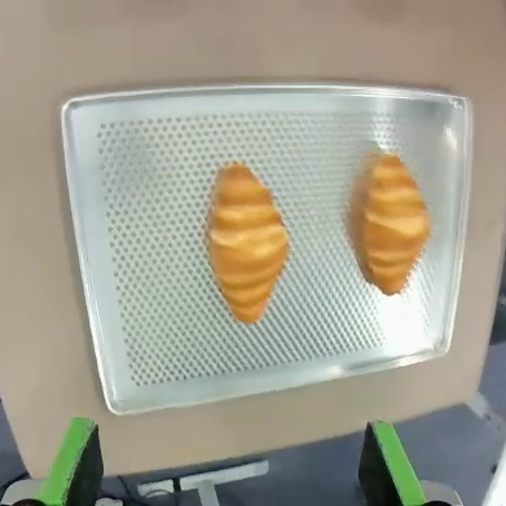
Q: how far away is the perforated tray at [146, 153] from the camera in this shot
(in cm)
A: 39.2 cm from the camera.
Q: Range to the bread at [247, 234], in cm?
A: Its depth is about 39.5 cm.
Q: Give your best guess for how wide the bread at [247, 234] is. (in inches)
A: Maybe 2.7 in.
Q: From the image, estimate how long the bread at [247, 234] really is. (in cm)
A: Somewhere around 14.3 cm.
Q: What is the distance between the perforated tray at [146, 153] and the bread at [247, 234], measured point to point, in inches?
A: Approximately 4.5 in.
